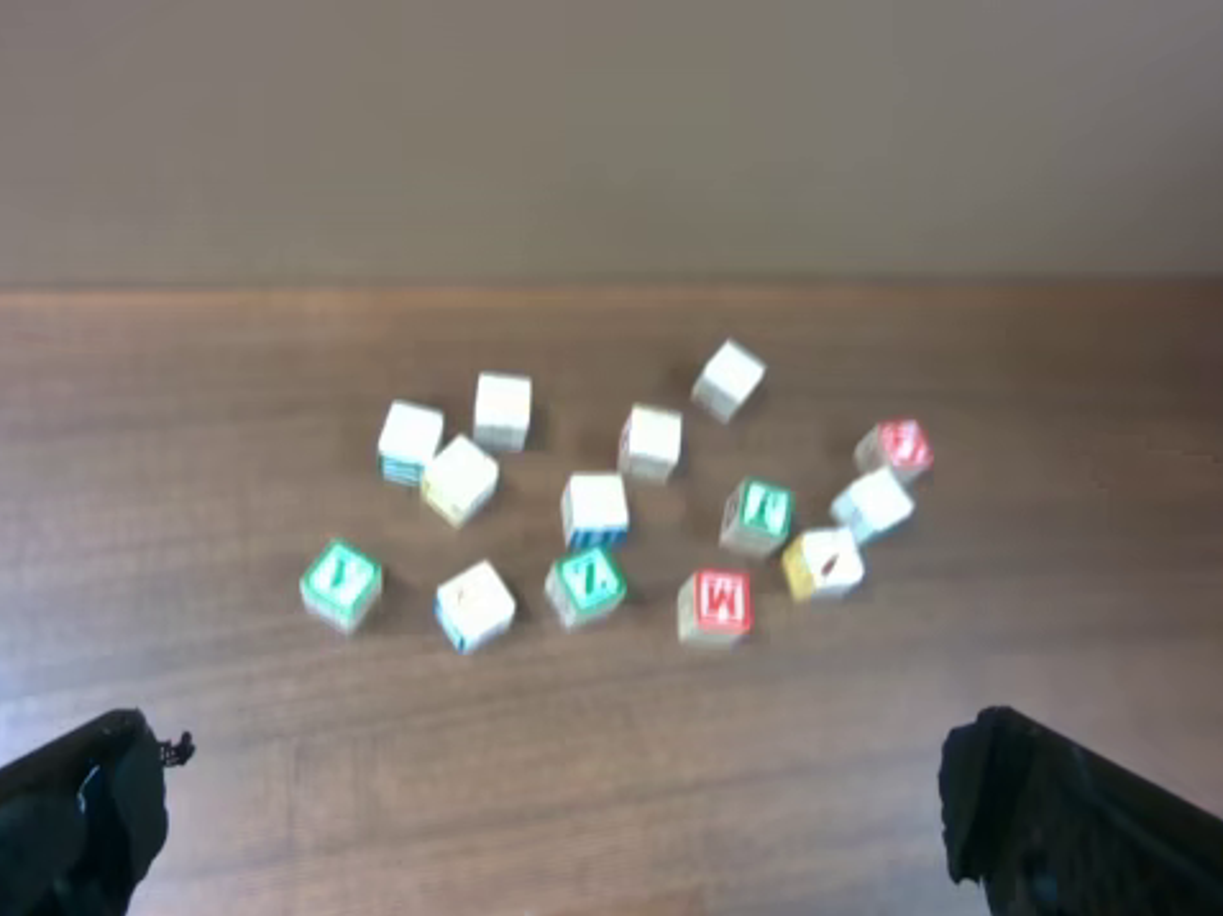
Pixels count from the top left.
| the red-faced cube at x=715, y=600 distance from lens (centimeters) | 44 |
| the red-faced cube at x=715, y=600_width (centimeters) | 4 |
